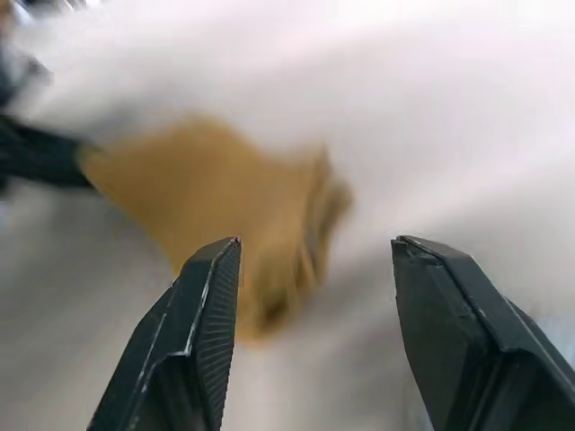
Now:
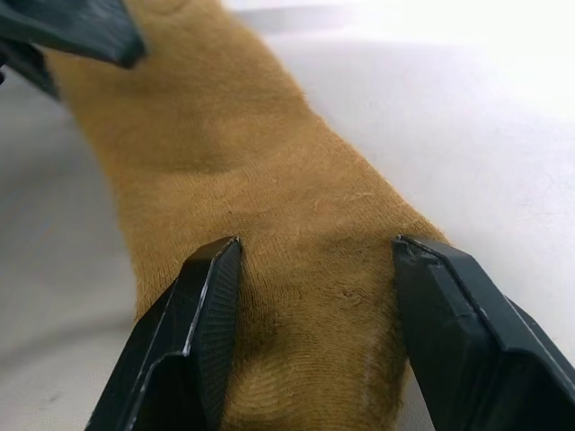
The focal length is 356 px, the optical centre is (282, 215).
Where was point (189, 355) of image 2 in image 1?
on the gripper
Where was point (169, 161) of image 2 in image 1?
[188, 174]
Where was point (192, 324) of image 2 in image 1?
on the gripper
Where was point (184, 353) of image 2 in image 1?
on the gripper
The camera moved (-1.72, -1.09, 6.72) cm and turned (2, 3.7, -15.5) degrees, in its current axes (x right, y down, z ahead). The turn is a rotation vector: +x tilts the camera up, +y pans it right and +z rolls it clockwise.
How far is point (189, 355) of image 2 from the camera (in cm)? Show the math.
Same point in image 1: it moves with the camera, so can't triangulate
Estimated depth ≈ 6.0 cm
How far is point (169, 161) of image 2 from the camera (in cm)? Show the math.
Same point in image 1: (188, 174)
Lens distortion: small
Corrected for the turn = (188, 174) rotated by (-2, -3.7, 15.5) degrees = (177, 159)
Shift in x = 177 - 169 = 8 px, too small to triangulate
Estimated depth ≈ 12.2 cm
